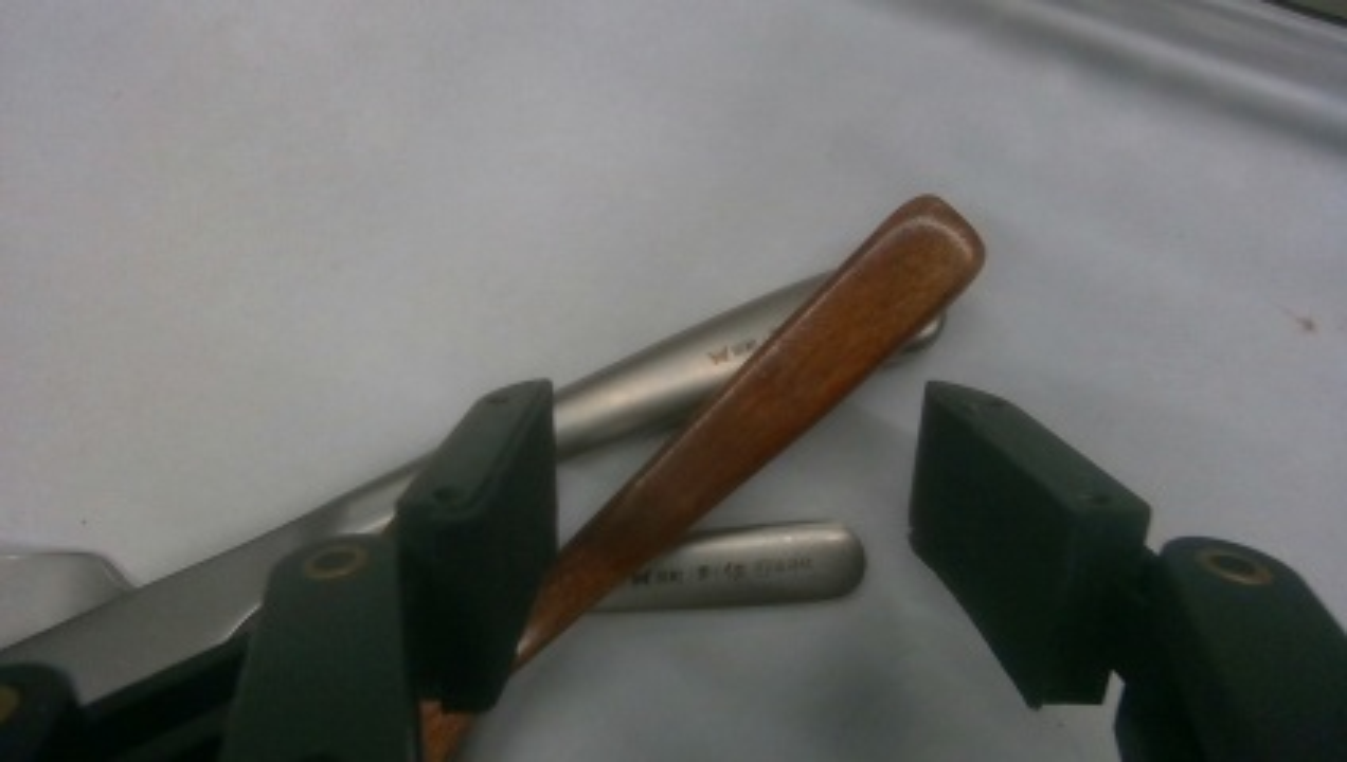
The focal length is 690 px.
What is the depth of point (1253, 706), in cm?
4.8
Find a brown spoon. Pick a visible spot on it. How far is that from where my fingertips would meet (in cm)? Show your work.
Where the fingertips would meet: at (727, 421), depth ≈ 11.2 cm
Brown spoon: at (913, 261), depth ≈ 10.4 cm
Forward = object depth - fingertip depth = 10.4 - 11.2 = -0.8 cm
Right of the fingertips ≈ 2.8 cm
Down from the fingertips ≈ -2.5 cm
Straight-line distance = √(forward² + right² + down²) = √((-0.8)² + 2.8² + (-2.5)²) = 3.8 cm
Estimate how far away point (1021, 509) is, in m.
0.072
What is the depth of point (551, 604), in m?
0.105
